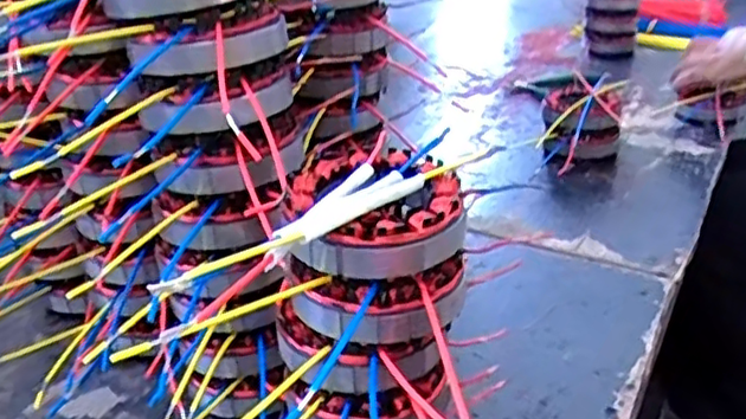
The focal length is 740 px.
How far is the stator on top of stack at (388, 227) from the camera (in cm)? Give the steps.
Opposite edges: (296, 258), (459, 178)
Real size: about 8.8 cm
Size in pixels = sqrt((459 - 296)^2 + (258 - 178)^2) = 182 px
Distance from the camera = focal length * real size / size in pixels = 740 * 8.8 / 182 = 35.8 cm
